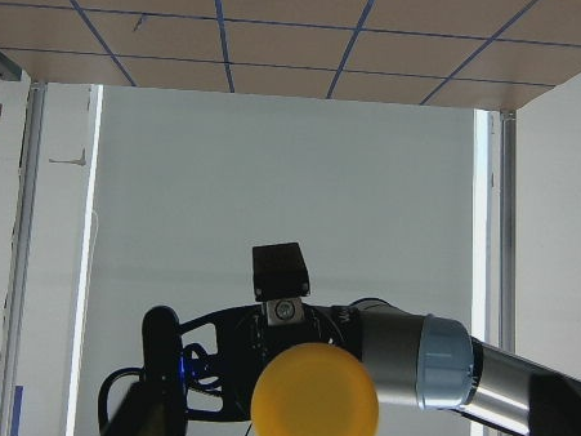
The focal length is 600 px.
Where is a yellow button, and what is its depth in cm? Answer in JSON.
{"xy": [314, 406], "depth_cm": 18.5}
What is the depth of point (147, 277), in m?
2.547
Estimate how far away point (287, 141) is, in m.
2.614
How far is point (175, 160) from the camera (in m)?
2.596
